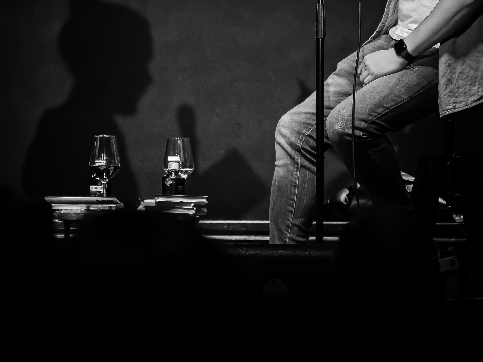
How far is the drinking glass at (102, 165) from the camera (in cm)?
810.0
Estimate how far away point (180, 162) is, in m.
8.40
